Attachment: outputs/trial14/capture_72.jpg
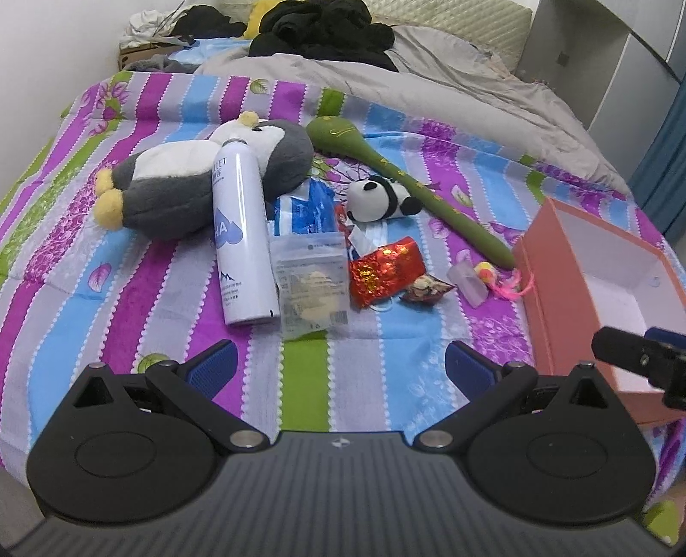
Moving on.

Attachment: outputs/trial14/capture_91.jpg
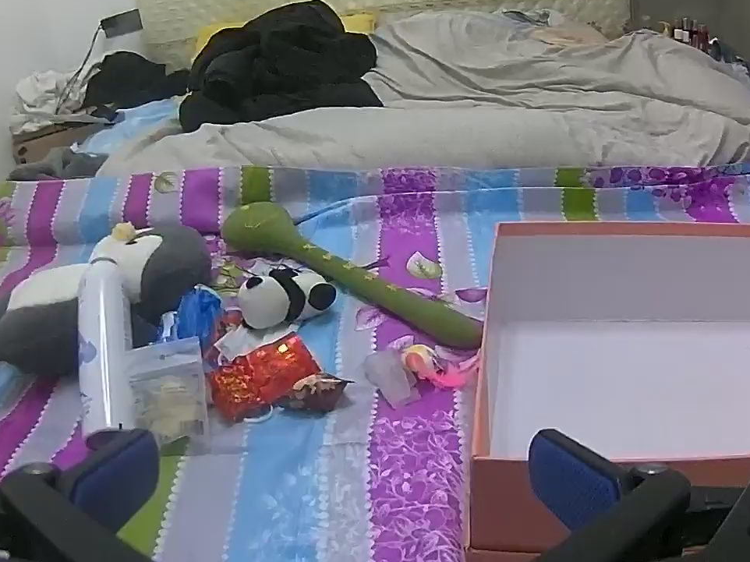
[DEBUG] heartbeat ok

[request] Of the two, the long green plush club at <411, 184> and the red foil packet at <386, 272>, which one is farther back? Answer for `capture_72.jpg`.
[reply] The long green plush club
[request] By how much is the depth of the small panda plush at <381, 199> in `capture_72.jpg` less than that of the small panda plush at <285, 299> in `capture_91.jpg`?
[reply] 20.8 cm
